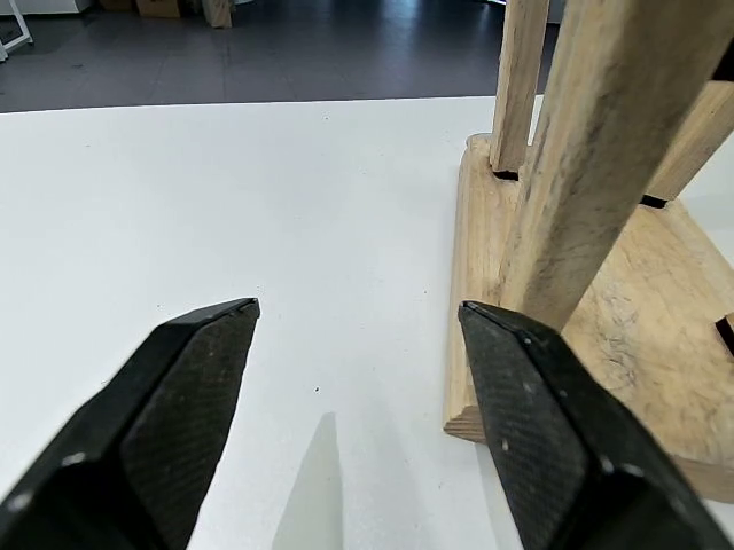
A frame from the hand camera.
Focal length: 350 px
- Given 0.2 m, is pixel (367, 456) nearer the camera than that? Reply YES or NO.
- YES
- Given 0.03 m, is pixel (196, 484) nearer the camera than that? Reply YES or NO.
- NO
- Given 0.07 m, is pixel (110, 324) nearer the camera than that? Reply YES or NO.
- NO
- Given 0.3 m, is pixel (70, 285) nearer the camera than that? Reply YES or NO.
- YES
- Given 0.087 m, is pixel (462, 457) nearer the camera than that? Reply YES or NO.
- NO
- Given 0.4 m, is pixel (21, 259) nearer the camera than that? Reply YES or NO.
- YES
